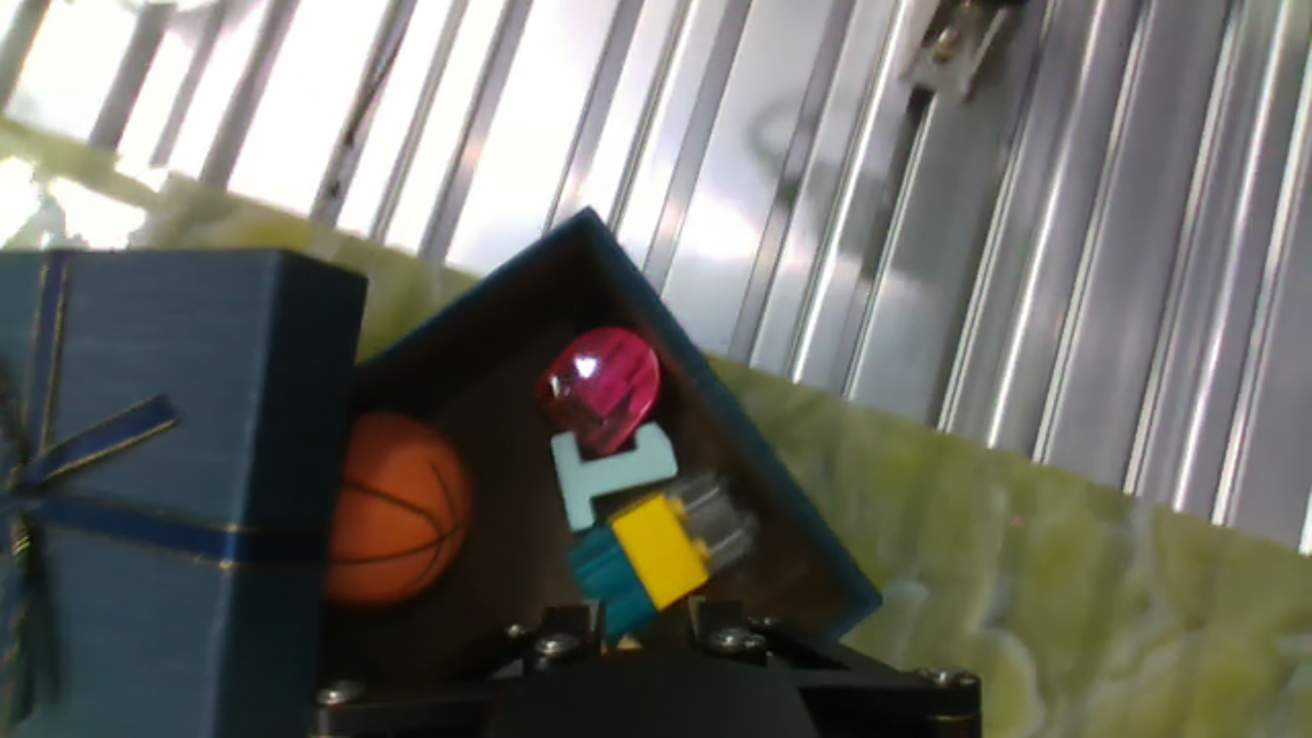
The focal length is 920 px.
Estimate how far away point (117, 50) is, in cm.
32.8
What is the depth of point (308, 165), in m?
0.332
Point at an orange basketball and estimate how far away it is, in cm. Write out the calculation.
Pixel: (402, 501)
Endpoints: (386, 603), (420, 424)
Apparent size = sqrt((420 - 386)^2 + (603 - 424)^2) = 182 px
Physical size ≈ 5.3 cm
Depth = focal length * physical size / apparent size = 920 * 5.3 / 182 = 26.8 cm
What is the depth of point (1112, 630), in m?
0.347
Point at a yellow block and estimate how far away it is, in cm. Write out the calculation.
Pixel: (667, 560)
Endpoints: (634, 564), (688, 535)
Apparent size = sqrt((688 - 634)^2 + (564 - 535)^2) = 61 px
Physical size ≈ 1.9 cm
Depth = focal length * physical size / apparent size = 920 * 1.9 / 61 = 28.7 cm
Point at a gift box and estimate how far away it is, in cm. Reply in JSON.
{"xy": [167, 509], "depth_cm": 22.7}
